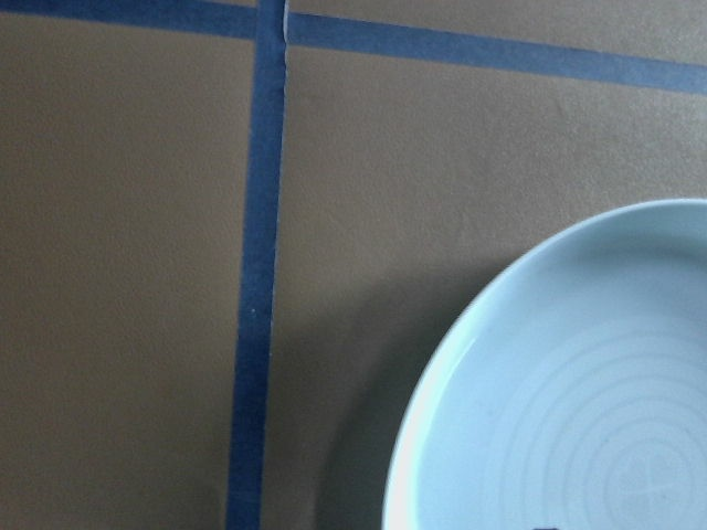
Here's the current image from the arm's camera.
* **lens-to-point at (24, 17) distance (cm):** 15
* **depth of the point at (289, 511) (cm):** 16
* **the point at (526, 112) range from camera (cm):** 17
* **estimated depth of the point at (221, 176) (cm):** 16
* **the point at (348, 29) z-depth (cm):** 16
